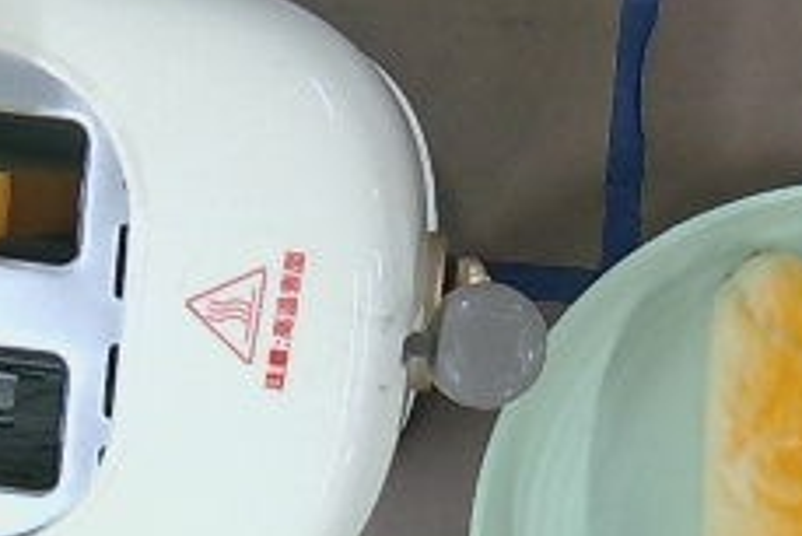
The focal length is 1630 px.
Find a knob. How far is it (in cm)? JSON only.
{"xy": [492, 348], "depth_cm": 31.3}
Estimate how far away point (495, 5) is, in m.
0.431
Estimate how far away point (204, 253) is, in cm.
28.7
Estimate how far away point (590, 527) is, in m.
0.447
